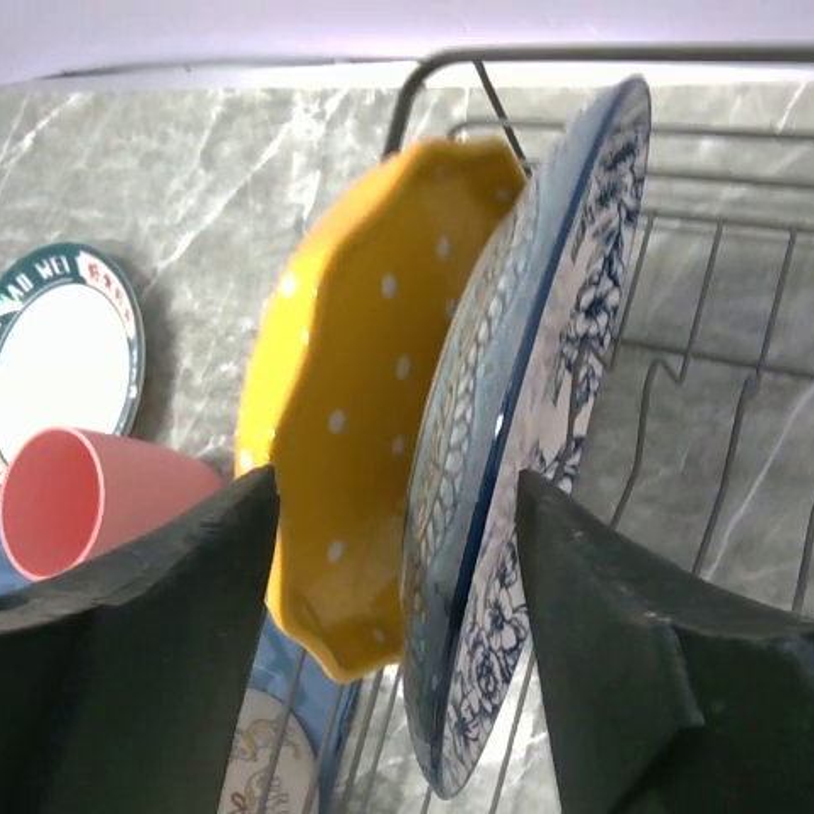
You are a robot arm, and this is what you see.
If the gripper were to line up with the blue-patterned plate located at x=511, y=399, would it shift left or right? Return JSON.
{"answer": "right"}

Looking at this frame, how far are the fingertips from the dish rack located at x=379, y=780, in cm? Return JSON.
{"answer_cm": 27}

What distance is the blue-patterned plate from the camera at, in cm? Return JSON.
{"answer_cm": 12}

